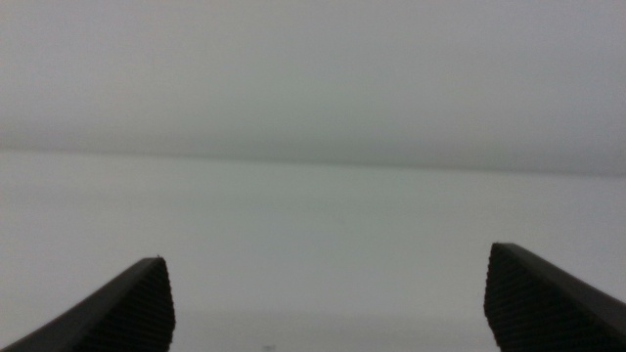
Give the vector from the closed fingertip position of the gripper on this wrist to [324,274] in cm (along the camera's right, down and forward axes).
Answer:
(0.9, 5.5, 28.1)

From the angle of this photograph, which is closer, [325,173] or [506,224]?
[506,224]

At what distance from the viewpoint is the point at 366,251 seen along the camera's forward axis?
431mm

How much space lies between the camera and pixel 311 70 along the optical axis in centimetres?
59.0

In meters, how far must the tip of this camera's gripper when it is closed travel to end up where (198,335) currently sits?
0.247

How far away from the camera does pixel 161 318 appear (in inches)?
4.47

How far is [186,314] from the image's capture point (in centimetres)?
35.1

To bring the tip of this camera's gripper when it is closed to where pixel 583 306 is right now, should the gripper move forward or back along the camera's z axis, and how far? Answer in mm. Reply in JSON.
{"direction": "back", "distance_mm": 37}

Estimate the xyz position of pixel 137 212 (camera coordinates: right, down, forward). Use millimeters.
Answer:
(-183, 37, 481)

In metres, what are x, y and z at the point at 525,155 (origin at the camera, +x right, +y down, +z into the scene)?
(0.314, -0.032, 0.636)

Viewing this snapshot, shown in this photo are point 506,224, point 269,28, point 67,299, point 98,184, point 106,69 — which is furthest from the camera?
point 106,69

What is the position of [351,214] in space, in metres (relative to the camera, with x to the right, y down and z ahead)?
(0.051, 0.041, 0.493)

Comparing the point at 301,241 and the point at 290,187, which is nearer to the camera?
the point at 301,241

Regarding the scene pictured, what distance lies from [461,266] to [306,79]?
316 millimetres

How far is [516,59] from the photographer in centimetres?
57.1

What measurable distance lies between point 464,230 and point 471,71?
22.9 cm

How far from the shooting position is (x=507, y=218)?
497 mm

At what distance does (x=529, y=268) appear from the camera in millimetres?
98

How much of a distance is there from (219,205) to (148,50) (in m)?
0.243

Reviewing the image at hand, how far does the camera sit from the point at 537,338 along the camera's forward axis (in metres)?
0.095

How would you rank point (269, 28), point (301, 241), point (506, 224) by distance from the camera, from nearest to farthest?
point (301, 241) < point (506, 224) < point (269, 28)

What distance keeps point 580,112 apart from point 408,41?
10.17 inches

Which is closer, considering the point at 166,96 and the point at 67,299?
the point at 67,299

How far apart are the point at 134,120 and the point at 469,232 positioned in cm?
47.3

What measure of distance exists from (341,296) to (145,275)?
0.290 metres

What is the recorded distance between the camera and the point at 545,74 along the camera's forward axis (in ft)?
1.901

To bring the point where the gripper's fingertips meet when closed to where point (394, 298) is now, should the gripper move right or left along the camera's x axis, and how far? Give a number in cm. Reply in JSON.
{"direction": "right", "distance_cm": 6.8}
